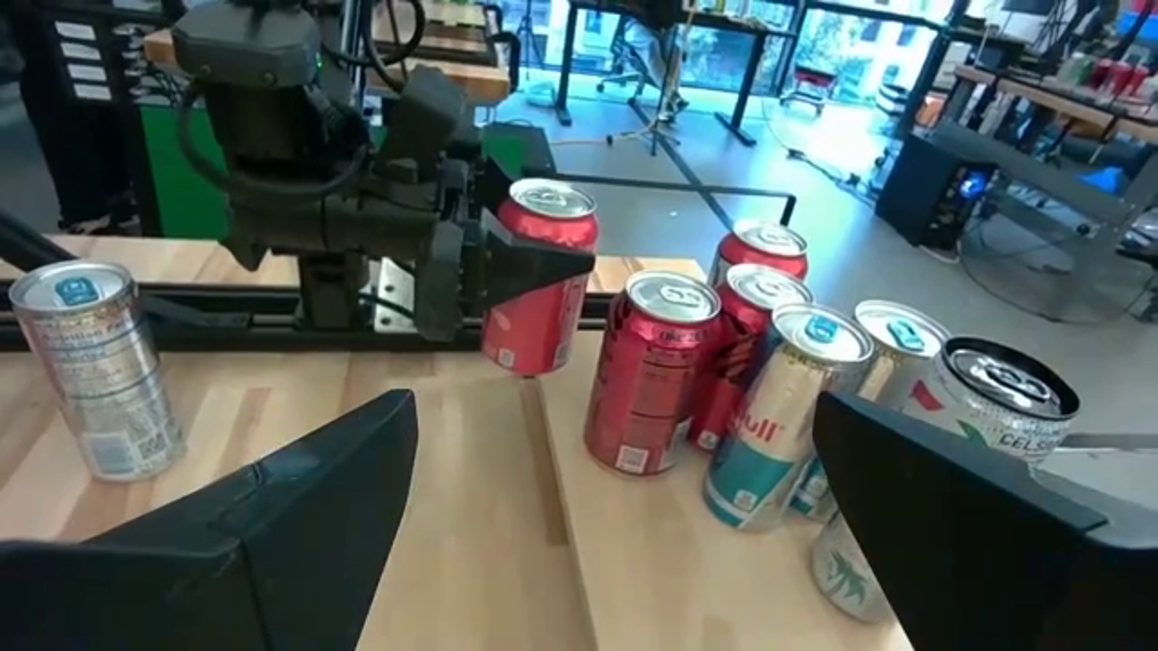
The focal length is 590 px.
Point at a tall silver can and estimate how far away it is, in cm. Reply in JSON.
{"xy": [75, 297], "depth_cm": 30.7}
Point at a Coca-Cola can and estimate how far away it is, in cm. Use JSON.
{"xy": [664, 310], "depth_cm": 31.5}
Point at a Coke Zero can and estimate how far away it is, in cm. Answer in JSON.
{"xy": [757, 288], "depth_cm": 35.0}
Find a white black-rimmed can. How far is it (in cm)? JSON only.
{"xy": [990, 395], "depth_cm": 23.6}
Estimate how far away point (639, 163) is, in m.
3.631
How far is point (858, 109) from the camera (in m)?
4.924
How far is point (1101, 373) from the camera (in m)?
2.283
